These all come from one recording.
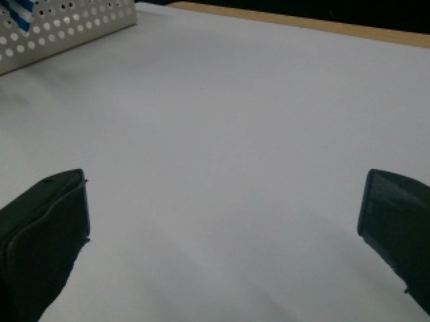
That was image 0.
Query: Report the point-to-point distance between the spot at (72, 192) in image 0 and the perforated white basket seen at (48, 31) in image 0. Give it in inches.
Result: 16.3in
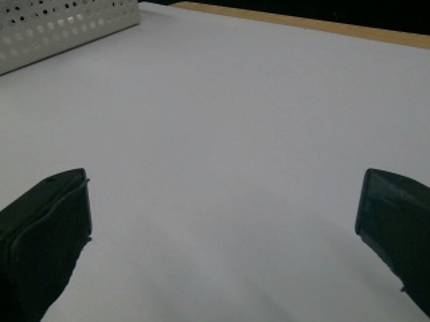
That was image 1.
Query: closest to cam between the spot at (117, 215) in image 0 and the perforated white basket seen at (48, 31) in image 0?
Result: the spot at (117, 215) in image 0
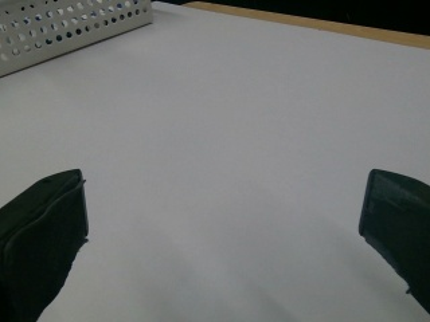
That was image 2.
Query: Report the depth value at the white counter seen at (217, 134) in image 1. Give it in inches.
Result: 8.7in
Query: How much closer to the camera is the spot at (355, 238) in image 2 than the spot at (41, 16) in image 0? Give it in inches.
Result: 9.1in
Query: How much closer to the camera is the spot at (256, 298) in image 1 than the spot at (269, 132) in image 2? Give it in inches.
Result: 3.6in
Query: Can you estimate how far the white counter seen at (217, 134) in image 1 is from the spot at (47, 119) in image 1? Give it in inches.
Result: 6.5in
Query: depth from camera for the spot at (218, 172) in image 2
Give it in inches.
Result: 7.4in
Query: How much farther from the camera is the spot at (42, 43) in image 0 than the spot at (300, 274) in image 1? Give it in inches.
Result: 10.2in
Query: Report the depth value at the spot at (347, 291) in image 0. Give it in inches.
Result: 4.9in
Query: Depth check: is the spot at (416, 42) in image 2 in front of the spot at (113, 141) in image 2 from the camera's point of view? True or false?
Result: false
